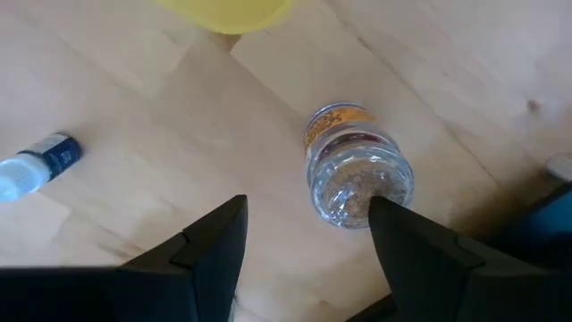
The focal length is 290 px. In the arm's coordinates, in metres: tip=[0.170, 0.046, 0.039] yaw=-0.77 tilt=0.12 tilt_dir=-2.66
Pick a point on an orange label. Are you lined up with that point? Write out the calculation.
Orange label: at (340, 115)
Spot straight below the gripper: (312, 204)
Offset right in the image: about 0.014 m
Offset up in the image: about 0.023 m
Image right, in the arm's axes = (cos(yaw), sin(yaw)) = (cos(-0.77), sin(-0.77)) = (0.718, -0.696)
Image up, in the arm's axes = (-sin(yaw), cos(yaw)) = (0.696, 0.718)
Move = offset right * image right + offset up * image up = 0.014 * (0.718, -0.696) + 0.023 * (0.696, 0.718) = (0.026, 0.007) m
Target = tip + move = (0.170, 0.046) + (0.026, 0.007) = (0.196, 0.053) m
Distance to move = sqrt(0.026^2 + 0.007^2) = 0.027 m
Lined up (within 0.02 m)? 0.027 >= 0.02, so no
